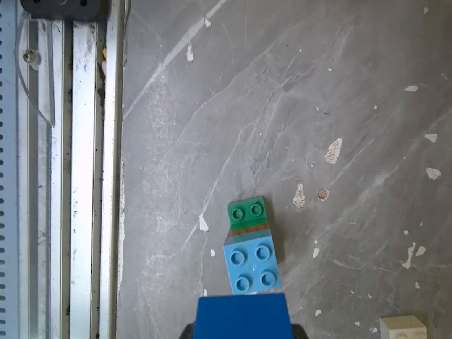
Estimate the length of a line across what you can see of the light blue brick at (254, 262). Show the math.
Real span ≈ 3.3 cm
Opposite edges: (227, 268), (276, 258)
Span in the image = √((276 - 227)² + (268 - 258)²) = 50 px
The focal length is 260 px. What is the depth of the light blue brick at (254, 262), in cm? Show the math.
Depth = focal length × real span / span in the image = 260 × 3.3 / 50 = 17.2 cm
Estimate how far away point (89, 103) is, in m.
0.235
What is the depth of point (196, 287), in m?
0.247
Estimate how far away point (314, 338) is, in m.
0.246
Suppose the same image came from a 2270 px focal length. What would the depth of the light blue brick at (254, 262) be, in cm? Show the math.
Depth = focal length × real span / span in the image = 2270 × 3.3 / 50 = 149.8 cm
